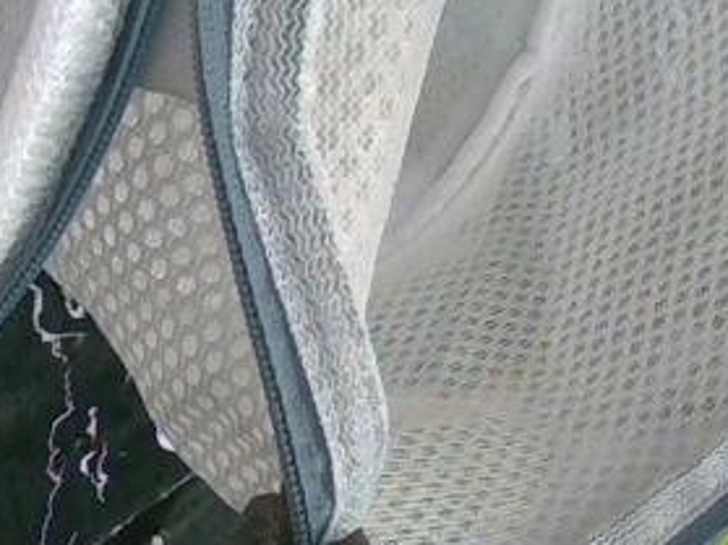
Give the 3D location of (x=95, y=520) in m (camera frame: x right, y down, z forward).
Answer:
(-0.063, 0.059, 0.261)

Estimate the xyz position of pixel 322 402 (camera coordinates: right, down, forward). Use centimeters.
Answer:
(-0.5, 1.5, 12.5)

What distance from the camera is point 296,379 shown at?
0.404ft

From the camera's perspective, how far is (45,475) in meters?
0.239

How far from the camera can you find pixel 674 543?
149 millimetres

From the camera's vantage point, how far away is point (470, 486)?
0.525 ft

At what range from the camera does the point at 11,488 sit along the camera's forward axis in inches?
9.16

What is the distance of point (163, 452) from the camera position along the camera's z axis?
0.272 metres

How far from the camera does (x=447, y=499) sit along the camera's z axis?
0.158m

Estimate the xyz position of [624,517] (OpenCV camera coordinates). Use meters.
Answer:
(0.035, 0.033, 0.152)

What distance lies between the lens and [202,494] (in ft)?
0.973

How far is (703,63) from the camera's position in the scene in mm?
188
